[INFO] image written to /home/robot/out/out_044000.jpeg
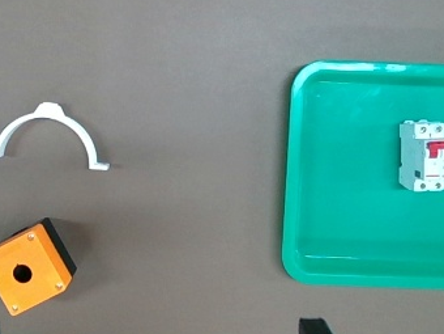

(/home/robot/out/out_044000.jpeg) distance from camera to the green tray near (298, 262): 24.4 inches
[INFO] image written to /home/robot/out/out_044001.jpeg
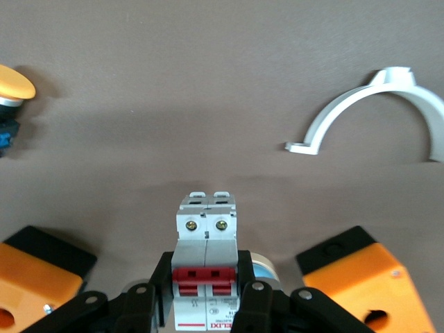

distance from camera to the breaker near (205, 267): 5.4 inches
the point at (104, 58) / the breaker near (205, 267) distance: 7.3 inches
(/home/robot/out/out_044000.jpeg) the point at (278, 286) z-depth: 25.5 inches
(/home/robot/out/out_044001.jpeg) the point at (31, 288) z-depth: 8.2 inches
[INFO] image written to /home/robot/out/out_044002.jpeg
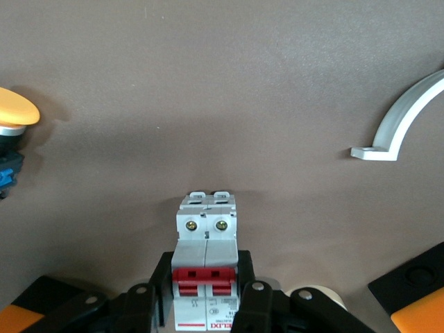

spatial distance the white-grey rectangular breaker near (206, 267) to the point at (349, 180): 4.8 inches
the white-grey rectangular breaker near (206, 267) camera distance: 5.5 inches
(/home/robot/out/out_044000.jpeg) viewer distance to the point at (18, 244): 21.7 inches
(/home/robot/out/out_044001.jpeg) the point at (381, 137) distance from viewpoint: 9.2 inches
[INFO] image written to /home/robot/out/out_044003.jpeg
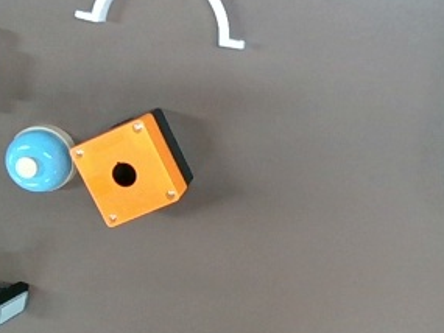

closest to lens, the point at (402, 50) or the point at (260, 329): the point at (402, 50)
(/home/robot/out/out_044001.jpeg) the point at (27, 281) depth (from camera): 8.3 inches
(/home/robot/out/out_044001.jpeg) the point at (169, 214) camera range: 10.1 inches
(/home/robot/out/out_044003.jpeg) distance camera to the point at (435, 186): 21.8 inches
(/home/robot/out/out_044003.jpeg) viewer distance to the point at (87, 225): 24.5 inches
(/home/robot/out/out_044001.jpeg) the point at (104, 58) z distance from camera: 8.6 inches
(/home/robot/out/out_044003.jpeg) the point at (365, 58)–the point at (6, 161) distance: 13.5 inches
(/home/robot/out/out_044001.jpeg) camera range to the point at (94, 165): 9.6 inches
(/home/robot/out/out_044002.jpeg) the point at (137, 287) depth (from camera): 4.6 inches
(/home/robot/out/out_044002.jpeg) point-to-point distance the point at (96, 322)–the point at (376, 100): 8.0 inches
